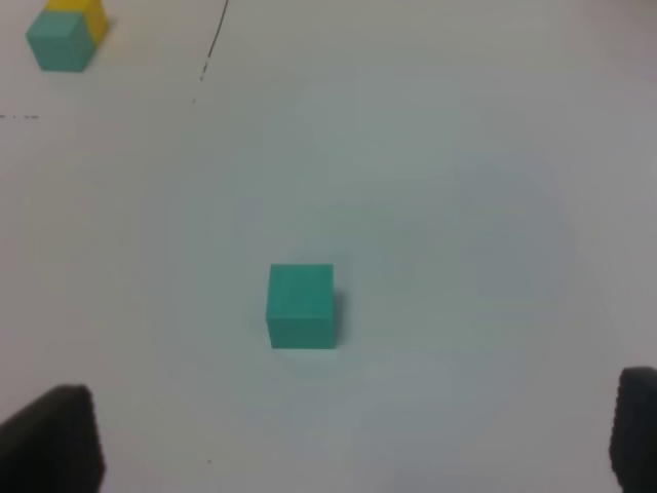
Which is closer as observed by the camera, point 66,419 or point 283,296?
point 66,419

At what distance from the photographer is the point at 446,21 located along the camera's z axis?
631mm

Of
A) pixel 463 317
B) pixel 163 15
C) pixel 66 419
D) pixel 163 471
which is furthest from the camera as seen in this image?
pixel 163 15

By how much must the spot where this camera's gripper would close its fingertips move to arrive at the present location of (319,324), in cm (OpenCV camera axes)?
(-0.9, 1.6, 25.6)

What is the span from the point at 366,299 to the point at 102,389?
0.571ft

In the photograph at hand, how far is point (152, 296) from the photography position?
0.420 m

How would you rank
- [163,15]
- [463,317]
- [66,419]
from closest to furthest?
[66,419] → [463,317] → [163,15]

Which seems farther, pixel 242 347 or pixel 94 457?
pixel 242 347

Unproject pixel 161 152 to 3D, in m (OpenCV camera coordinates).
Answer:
(-0.136, -0.077, 0.507)

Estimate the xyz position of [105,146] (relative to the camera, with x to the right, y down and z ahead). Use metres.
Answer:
(-0.183, -0.082, 0.510)

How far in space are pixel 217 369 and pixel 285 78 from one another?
29.5 cm

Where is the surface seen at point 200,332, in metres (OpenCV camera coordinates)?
(-0.084, 0.055, 0.403)

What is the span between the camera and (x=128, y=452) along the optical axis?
1.159 ft

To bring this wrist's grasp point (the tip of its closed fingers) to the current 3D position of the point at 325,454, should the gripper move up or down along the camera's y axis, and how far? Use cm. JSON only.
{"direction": "down", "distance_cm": 8.7}

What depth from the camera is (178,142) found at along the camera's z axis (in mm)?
515

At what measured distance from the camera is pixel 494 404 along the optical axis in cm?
37.4

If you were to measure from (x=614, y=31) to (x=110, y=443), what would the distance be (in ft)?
1.910

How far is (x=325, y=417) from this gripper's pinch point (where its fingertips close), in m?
0.257

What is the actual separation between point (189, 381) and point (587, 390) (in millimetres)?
240

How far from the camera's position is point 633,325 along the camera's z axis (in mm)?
409

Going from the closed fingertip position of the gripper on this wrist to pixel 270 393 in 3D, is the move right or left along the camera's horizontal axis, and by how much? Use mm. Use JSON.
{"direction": "left", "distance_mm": 39}

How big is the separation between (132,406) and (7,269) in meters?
0.144

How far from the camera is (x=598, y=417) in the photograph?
1.211 feet

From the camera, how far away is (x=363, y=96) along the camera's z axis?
1.824 feet

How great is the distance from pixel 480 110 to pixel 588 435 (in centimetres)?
29.2

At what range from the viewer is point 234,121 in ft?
1.746

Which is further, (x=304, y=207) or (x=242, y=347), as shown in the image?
(x=304, y=207)
